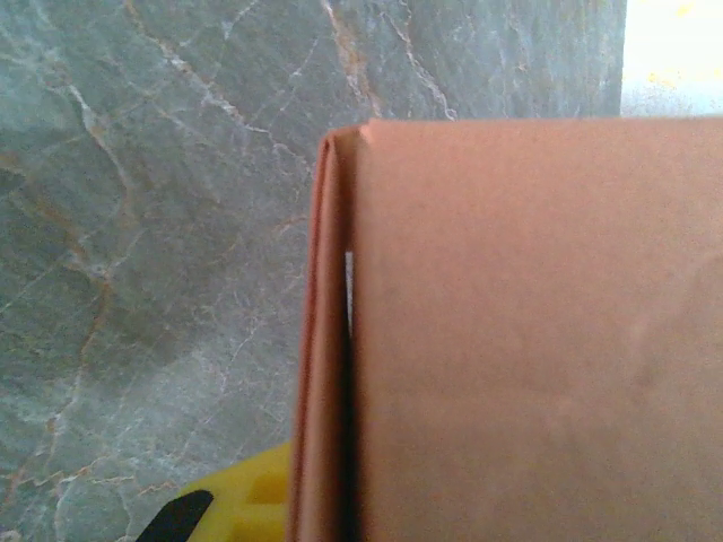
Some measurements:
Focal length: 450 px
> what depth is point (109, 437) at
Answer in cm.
11.5 centimeters, roughly.
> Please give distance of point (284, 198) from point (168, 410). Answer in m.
Roughly 0.071 meters in a straight line.
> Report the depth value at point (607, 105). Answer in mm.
351 millimeters, roughly.
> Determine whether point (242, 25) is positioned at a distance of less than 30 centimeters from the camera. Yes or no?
Yes
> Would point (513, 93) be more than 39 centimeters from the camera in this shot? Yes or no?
No
